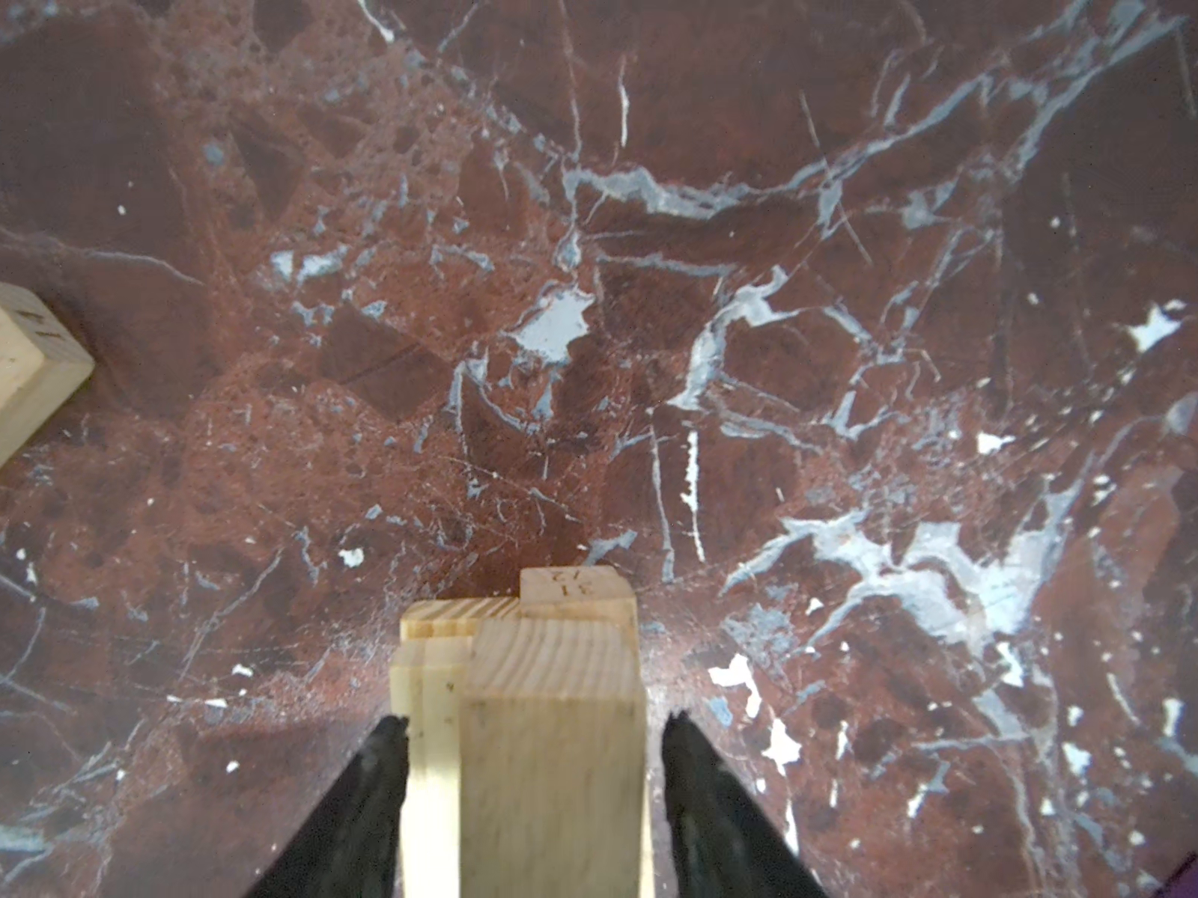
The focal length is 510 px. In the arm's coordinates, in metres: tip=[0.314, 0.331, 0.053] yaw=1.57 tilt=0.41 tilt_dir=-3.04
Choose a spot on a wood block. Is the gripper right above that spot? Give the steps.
Wood block: pixel (555, 703)
Spot straight below the gripper: (523, 741)
Gap right in the picture ≈ 0.006 m
Gap up in the picture ≈ 0.017 m
Picture right, in the arm's axes = (cos(yaw), sin(yaw)) = (cos(1.57), sin(1.57)) = (0.001, 1.000)
Picture up, in the arm's axes = (-sin(yaw), cos(yaw)) = (-1.000, 0.001)
Move = gap right · picture right + gap up · picture up = 0.006 · (0.001, 1.000) + 0.017 · (-1.000, 0.001) = (-0.017, 0.006) m
Goal = tip + move = (0.314, 0.331) + (-0.017, 0.006) = (0.297, 0.337) m
Distance to move = √((-0.017)² + 0.006²) = 0.018 m
Lined up (within 0.02 m)? 0.018 < 0.02, so yes
